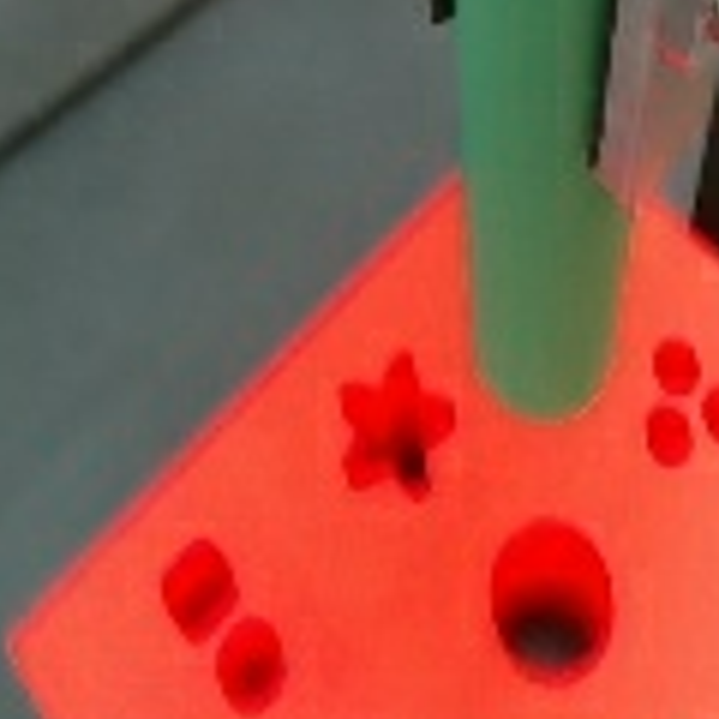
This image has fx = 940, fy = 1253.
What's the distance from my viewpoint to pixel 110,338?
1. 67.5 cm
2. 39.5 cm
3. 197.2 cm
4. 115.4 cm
2

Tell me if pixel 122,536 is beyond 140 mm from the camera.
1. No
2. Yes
2

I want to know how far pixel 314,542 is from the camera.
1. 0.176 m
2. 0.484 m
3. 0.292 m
3

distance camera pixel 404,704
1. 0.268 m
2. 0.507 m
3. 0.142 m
1

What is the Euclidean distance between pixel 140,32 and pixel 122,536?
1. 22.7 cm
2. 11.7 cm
1

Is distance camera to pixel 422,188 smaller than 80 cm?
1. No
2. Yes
2

